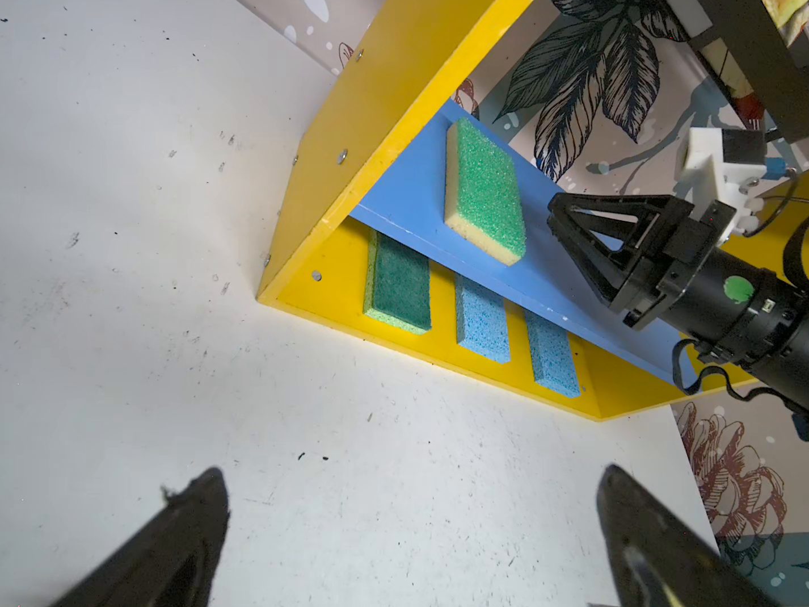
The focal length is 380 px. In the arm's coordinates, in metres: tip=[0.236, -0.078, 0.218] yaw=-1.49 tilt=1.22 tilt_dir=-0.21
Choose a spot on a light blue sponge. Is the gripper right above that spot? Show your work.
Light blue sponge: pixel (483, 321)
Spot straight below the gripper: (188, 542)
Error right in the image: about 0.254 m
Error up in the image: about 0.209 m
Image right, in the arm's axes = (cos(yaw), sin(yaw)) = (cos(-1.49), sin(-1.49)) = (0.081, -0.997)
Image up, in the arm's axes = (-sin(yaw), cos(yaw)) = (0.997, 0.081)
Move = error right * image right + error up * image up = 0.254 * (0.081, -0.997) + 0.209 * (0.997, 0.081) = (0.229, -0.236) m
Target = tip + move = (0.236, -0.078) + (0.229, -0.236) = (0.465, -0.314) m
Distance to move = sqrt(0.229^2 + (-0.236)^2) = 0.329 m
Lined up (within 0.02 m)? 0.329 >= 0.02, so no
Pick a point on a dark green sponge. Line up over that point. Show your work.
Dark green sponge: pixel (399, 288)
Spot straight below the gripper: (188, 542)
Error right in the image: about 0.128 m
Error up in the image: about 0.199 m
Image right, in the arm's axes = (cos(yaw), sin(yaw)) = (cos(-1.49), sin(-1.49)) = (0.081, -0.997)
Image up, in the arm's axes = (-sin(yaw), cos(yaw)) = (0.997, 0.081)
Move = error right * image right + error up * image up = 0.128 * (0.081, -0.997) + 0.199 * (0.997, 0.081) = (0.209, -0.111) m
Target = tip + move = (0.236, -0.078) + (0.209, -0.111) = (0.445, -0.189) m
Distance to move = sqrt(0.209^2 + (-0.111)^2) = 0.237 m
Lined up already (within 0.02 m)? 0.237 >= 0.02, so no
